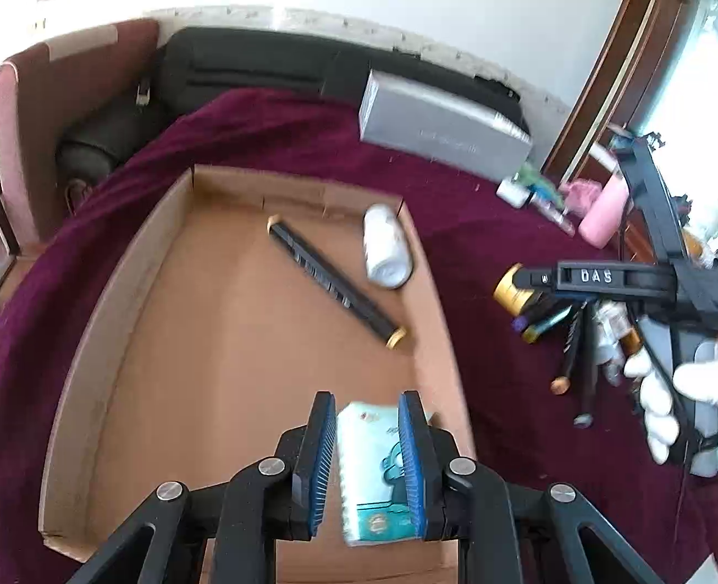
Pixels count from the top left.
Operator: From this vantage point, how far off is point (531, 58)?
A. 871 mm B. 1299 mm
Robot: B
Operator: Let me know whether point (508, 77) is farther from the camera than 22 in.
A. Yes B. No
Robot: A
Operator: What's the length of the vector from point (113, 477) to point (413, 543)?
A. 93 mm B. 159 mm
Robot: B
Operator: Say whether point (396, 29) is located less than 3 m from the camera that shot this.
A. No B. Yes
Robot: B
